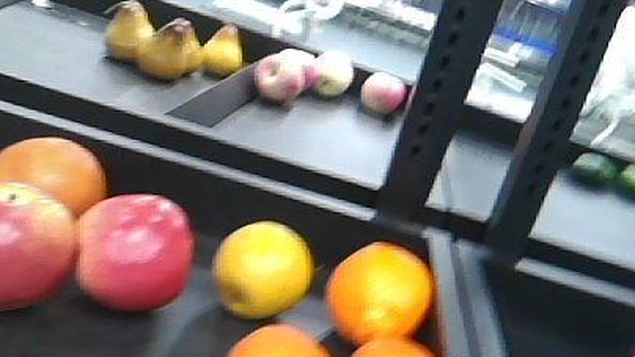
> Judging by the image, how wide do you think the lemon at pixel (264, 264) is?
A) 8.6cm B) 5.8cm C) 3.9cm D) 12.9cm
A
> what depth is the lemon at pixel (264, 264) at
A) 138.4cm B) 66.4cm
B
